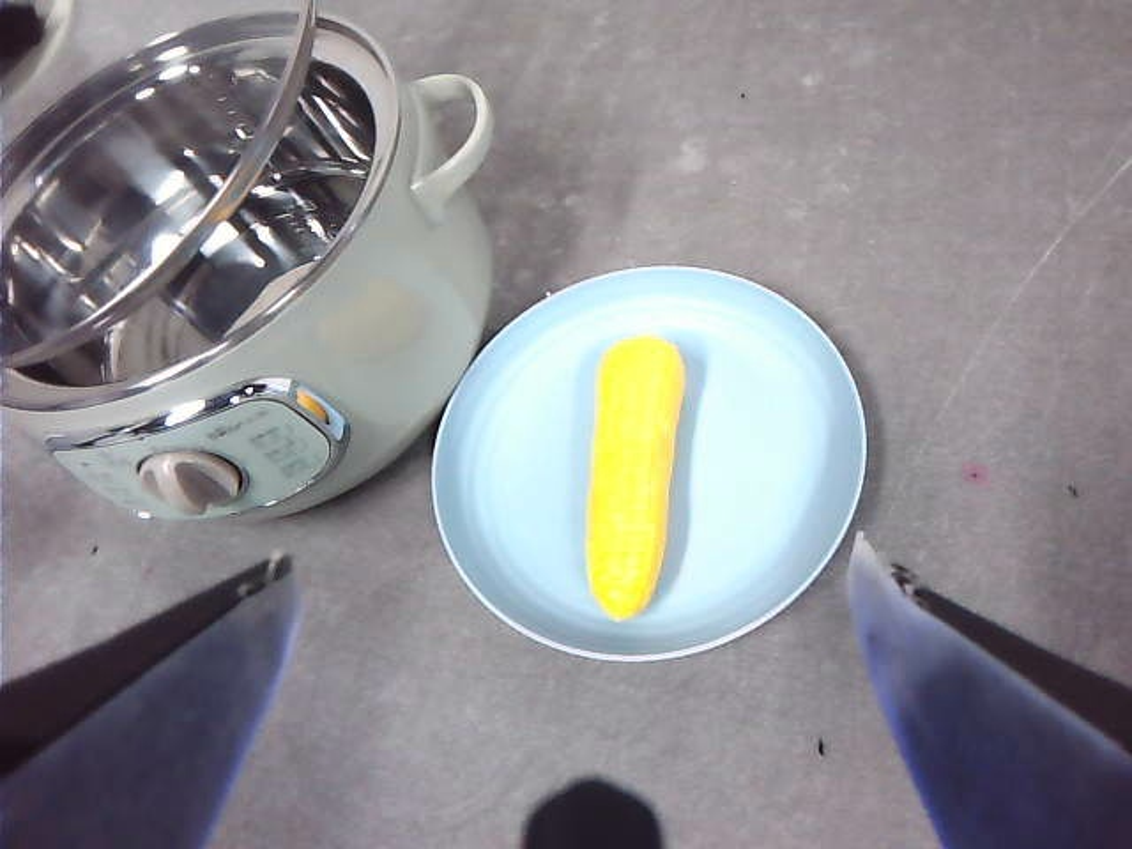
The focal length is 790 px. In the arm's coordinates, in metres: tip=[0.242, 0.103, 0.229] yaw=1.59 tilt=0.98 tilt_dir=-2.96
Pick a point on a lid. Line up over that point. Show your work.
Lid: pixel (147, 110)
Spot straight below the gripper: (703, 793)
Error right in the picture ≈ -0.257 m
Error up in the picture ≈ 0.321 m
Picture right, in the arm's axes = (cos(yaw), sin(yaw)) = (cos(1.59), sin(1.59)) = (-0.019, 1.000)
Picture up, in the arm's axes = (-sin(yaw), cos(yaw)) = (-1.000, -0.019)
Move = error right × picture right + error up × picture up = -0.257 × (-0.019, 1.000) + 0.321 × (-1.000, -0.019) = (-0.316, -0.263) m
New position = tip + move = (0.242, 0.103) + (-0.316, -0.263) = (-0.074, -0.160) m
Distance to move = √((-0.316)² + (-0.263)²) = 0.411 m
Lined up before the move (within 0.02 m)? 0.411 ≥ 0.02, so no
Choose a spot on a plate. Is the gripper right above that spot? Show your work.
Plate: pixel (768, 476)
Spot straight below the gripper: (703, 793)
Error right in the picture ≈ 0.040 m
Error up in the picture ≈ 0.128 m
Picture right, in the arm's axes = (cos(yaw), sin(yaw)) = (cos(1.59), sin(1.59)) = (-0.019, 1.000)
Picture up, in the arm's axes = (-sin(yaw), cos(yaw)) = (-1.000, -0.019)
Move = error right × picture right + error up × picture up = 0.040 × (-0.019, 1.000) + 0.128 × (-1.000, -0.019) = (-0.129, 0.038) m
New position = tip + move = (0.242, 0.103) + (-0.129, 0.038) = (0.113, 0.141) m
Distance to move = √((-0.129)² + 0.038²) = 0.134 m
Lined up (within 0.02 m)? 0.134 ≥ 0.02, so no
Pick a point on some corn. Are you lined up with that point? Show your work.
Corn: pixel (642, 367)
Spot straight below the gripper: (703, 793)
Error right in the picture ≈ -0.010 m
Error up in the picture ≈ 0.172 m
Picture right, in the arm's axes = (cos(yaw), sin(yaw)) = (cos(1.59), sin(1.59)) = (-0.019, 1.000)
Picture up, in the arm's axes = (-sin(yaw), cos(yaw)) = (-1.000, -0.019)
Move = error right × picture right + error up × picture up = -0.010 × (-0.019, 1.000) + 0.172 × (-1.000, -0.019) = (-0.172, -0.013) m
New position = tip + move = (0.242, 0.103) + (-0.172, -0.013) = (0.070, 0.090) m
Distance to move = √((-0.172)² + (-0.013)²) = 0.172 m
Lined up (within 0.02 m)? 0.172 ≥ 0.02, so no
